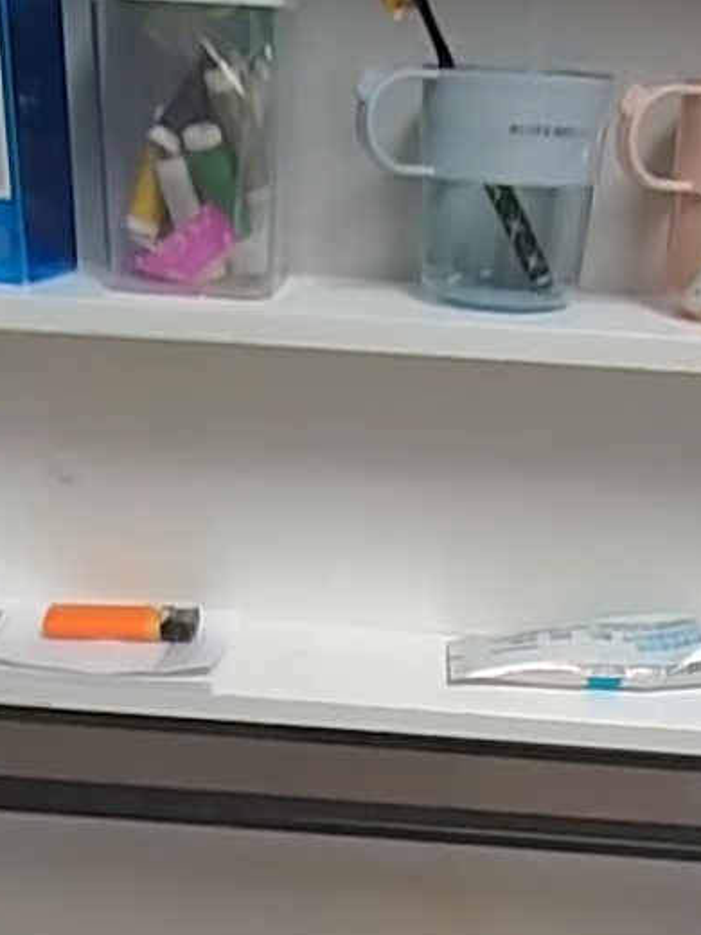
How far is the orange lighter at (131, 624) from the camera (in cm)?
59.4
